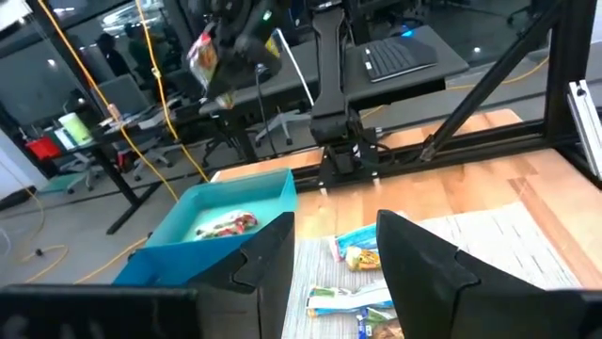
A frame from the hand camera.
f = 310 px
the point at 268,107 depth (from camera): 3.0 ft
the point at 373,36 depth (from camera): 11.1 ft
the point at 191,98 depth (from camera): 6.8 ft
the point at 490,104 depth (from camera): 7.3 ft
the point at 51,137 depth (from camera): 7.3 ft
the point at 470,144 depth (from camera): 1.9 ft
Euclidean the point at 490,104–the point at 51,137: 10.6 ft
